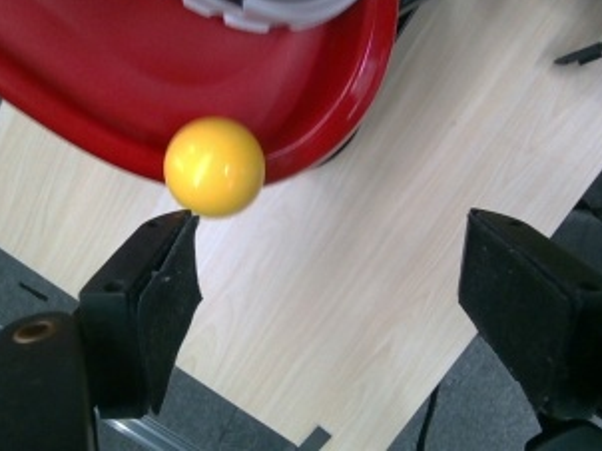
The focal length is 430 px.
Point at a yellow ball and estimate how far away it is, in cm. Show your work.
Location: (214, 166)
Edge pixels: (164, 166), (264, 166)
Span in the image = 264 - 164 = 100 px
Physical span ≈ 3.0 cm
Depth = focal length × physical span / span in the image = 430 × 3.0 / 100 = 12.9 cm
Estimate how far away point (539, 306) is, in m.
0.074
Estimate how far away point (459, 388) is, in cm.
116.7
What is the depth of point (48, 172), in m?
0.501
